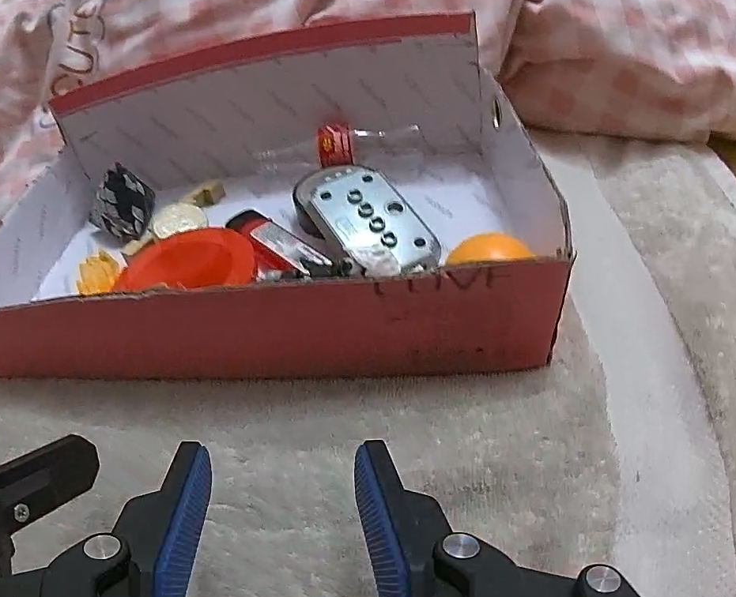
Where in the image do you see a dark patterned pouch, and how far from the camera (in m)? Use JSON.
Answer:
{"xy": [122, 198], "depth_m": 0.254}

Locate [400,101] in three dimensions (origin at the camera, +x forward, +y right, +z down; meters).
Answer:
(0.268, 0.022, -0.115)

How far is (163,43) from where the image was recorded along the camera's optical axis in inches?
10.81

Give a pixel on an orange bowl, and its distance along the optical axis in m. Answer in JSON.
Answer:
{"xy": [190, 262], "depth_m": 0.214}

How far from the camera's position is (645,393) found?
0.524 feet

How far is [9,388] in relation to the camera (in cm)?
19.6

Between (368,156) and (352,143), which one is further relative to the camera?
(368,156)

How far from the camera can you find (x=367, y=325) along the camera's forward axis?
0.527 feet

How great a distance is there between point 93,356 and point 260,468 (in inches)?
3.58

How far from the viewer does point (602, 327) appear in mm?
186

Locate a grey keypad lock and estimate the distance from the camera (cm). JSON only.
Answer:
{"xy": [368, 215], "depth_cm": 22.2}

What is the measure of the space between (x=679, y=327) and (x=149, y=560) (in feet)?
0.668

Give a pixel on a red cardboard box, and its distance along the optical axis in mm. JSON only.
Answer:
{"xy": [269, 337], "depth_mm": 167}

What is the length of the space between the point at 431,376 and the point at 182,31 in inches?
10.63

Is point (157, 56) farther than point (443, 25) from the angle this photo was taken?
Yes

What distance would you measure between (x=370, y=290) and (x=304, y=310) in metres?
0.023

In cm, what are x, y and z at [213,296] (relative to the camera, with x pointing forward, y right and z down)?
(15.3, -5.0, -0.1)

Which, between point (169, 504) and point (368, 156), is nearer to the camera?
point (169, 504)

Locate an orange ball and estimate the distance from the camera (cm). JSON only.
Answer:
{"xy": [488, 247], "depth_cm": 16.8}

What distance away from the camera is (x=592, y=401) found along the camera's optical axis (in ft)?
0.508

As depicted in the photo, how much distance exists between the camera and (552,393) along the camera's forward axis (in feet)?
0.529

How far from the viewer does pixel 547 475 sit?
142mm
